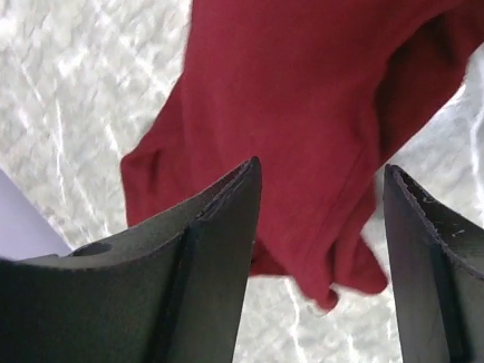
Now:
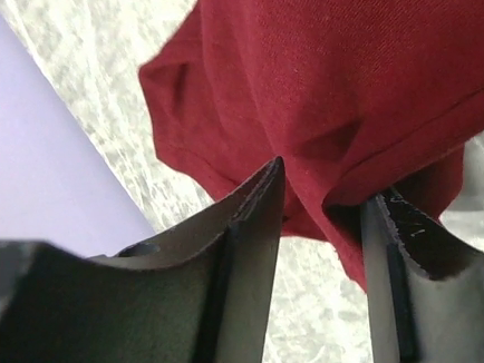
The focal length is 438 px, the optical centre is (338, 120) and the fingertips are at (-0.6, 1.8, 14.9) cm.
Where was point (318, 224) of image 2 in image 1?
[280, 261]
